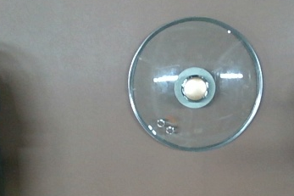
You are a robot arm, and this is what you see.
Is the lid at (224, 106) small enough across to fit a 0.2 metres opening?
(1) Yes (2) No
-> (2) No
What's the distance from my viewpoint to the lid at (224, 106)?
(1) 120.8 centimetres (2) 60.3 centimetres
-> (2) 60.3 centimetres
